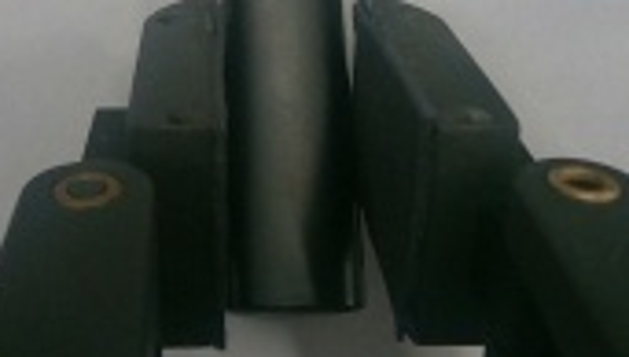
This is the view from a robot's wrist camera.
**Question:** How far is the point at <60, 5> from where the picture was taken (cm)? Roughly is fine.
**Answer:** 11

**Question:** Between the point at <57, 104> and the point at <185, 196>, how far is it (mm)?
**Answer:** 40

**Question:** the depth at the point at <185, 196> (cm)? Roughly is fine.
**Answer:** 8

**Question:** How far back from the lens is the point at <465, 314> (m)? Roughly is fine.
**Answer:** 0.08

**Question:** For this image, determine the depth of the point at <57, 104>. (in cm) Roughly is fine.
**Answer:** 11

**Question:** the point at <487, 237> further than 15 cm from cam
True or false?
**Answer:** False.

